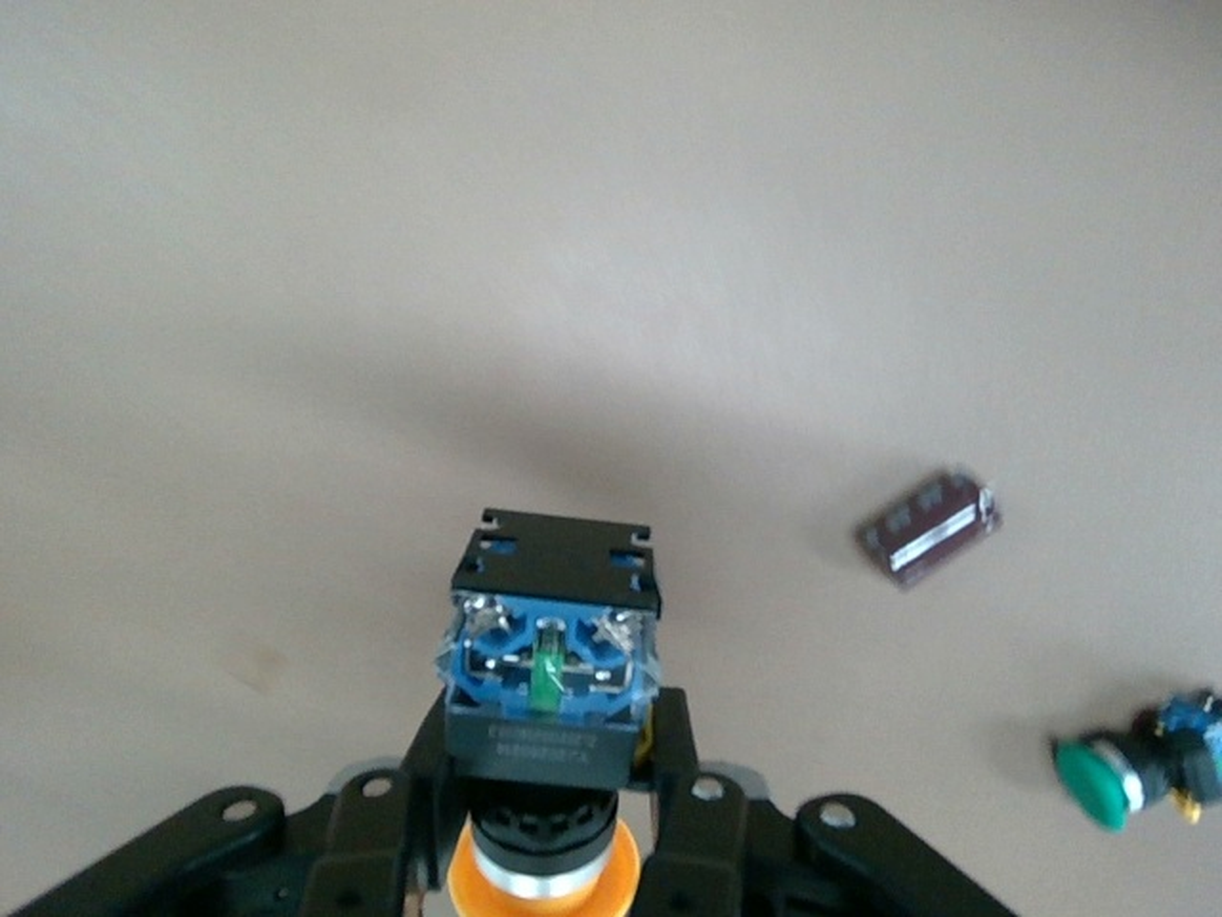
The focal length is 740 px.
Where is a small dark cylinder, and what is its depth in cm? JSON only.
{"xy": [928, 530], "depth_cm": 30.8}
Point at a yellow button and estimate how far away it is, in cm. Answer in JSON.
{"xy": [547, 717], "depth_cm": 13.0}
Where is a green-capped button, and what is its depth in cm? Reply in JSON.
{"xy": [1123, 774], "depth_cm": 31.9}
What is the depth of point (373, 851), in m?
0.100
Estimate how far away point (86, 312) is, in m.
0.329
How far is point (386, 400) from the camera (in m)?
0.330
